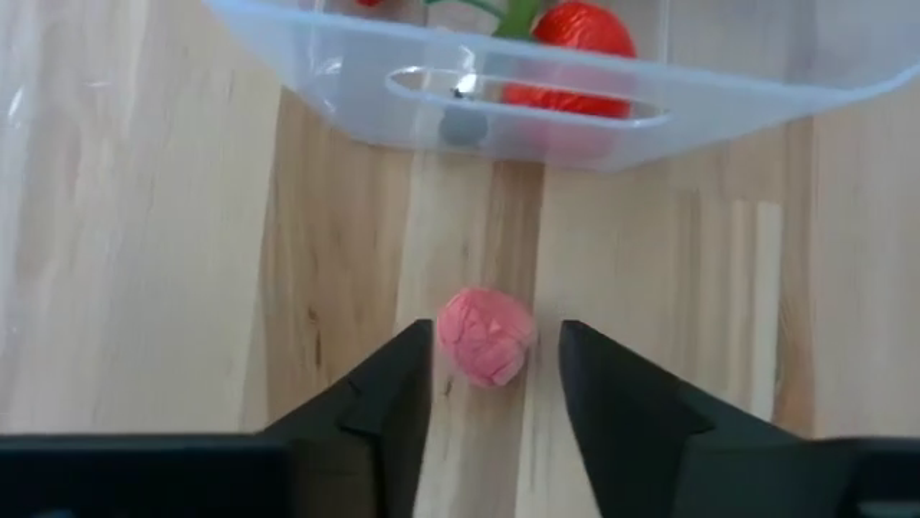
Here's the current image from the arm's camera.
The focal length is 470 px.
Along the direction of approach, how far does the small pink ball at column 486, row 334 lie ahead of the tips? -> Something like 1.9 centimetres.
